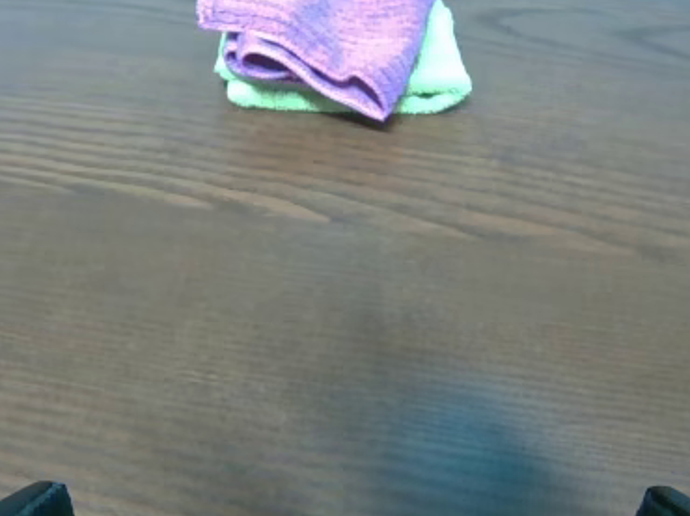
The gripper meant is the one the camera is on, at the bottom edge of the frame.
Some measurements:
The along-axis distance from the fingertips to the lime-green cloth at [441, 82] works out to 31.6 cm.
The lateral move that lines the hand up with the lime-green cloth at [441, 82] is 5.6 cm right.
The up/down move of the end effector in its own frame that lines it up with the lime-green cloth at [441, 82] is 3.0 cm up.
